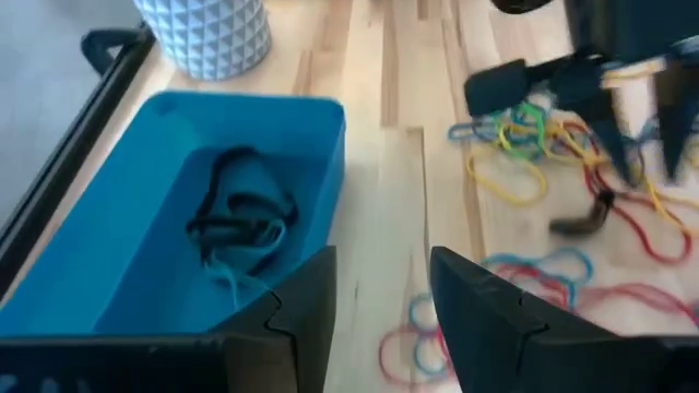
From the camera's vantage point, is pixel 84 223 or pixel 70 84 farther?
pixel 70 84

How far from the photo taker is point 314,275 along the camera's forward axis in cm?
8.3

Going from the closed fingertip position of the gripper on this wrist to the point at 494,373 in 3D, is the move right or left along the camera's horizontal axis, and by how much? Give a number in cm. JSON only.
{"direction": "right", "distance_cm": 1.7}

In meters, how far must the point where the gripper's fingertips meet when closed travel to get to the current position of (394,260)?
0.18

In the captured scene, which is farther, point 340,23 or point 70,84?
point 70,84

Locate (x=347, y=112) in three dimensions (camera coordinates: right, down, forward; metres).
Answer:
(-0.005, -0.092, 0.374)

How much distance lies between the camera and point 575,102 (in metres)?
0.21

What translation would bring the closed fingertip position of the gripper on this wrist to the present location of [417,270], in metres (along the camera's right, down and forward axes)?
(0.041, 0.036, 0.166)

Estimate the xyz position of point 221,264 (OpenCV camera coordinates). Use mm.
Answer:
(-105, 52, 282)

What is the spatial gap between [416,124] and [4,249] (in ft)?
1.29

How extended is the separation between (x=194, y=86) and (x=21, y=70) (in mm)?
2438

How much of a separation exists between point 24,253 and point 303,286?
0.38 metres

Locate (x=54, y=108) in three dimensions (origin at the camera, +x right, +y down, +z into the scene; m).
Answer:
(-1.554, -0.476, 1.820)

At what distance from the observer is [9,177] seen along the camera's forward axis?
1.59m

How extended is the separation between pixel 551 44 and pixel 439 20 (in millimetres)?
133

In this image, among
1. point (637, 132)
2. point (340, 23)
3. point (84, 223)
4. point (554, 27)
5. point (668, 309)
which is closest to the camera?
point (668, 309)

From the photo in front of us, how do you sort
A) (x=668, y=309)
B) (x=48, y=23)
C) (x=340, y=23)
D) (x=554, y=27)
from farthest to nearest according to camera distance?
(x=48, y=23), (x=340, y=23), (x=554, y=27), (x=668, y=309)

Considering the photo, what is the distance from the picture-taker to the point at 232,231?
28.6 centimetres

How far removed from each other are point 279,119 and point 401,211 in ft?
0.46

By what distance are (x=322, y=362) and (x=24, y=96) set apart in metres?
2.61

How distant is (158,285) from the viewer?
29.3 cm

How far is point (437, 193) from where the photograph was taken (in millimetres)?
310

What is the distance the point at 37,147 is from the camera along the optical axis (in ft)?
5.51

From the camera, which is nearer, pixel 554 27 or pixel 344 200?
pixel 344 200

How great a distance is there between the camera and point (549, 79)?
21.7 cm

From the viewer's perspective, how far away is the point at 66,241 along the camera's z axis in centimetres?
25.6

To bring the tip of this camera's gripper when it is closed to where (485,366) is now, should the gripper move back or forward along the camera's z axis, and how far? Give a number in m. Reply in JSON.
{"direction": "back", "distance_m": 0.038}
